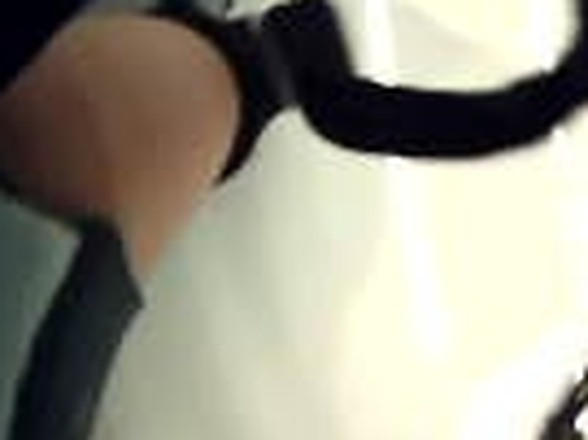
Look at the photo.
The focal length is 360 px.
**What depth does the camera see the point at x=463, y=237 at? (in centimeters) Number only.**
11.3

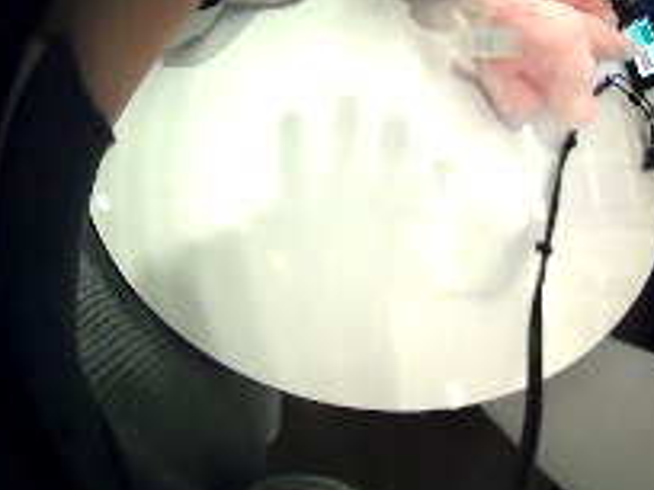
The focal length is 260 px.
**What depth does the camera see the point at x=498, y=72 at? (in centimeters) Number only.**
13.3

